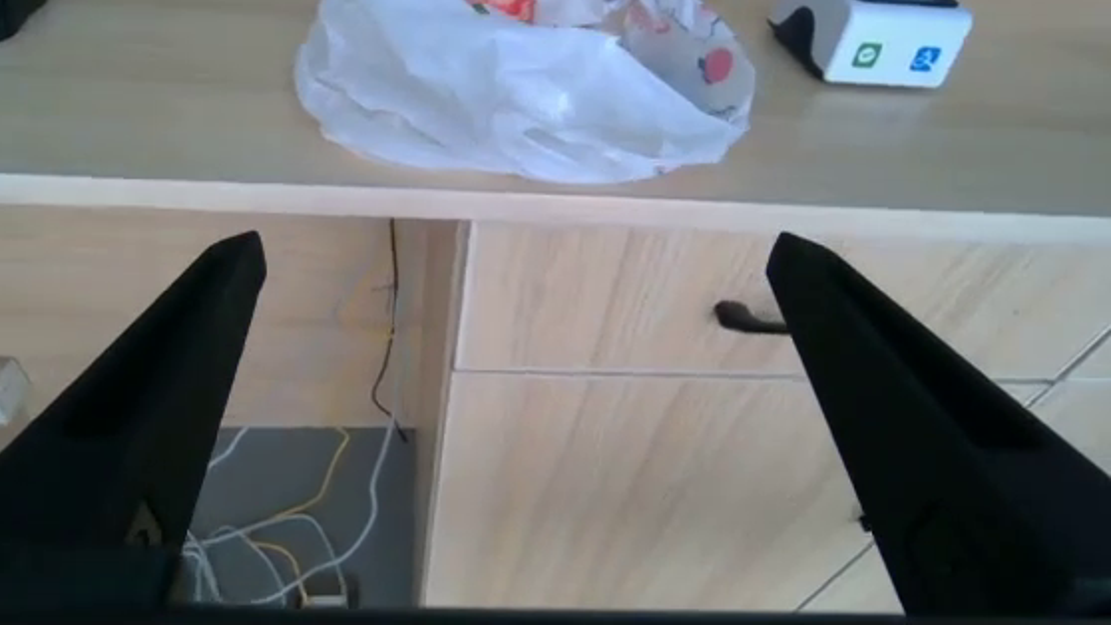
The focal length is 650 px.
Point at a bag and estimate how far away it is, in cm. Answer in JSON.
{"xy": [448, 88], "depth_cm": 29.3}
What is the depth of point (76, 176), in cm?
32.5
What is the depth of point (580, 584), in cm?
71.7
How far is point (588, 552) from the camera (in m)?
0.663
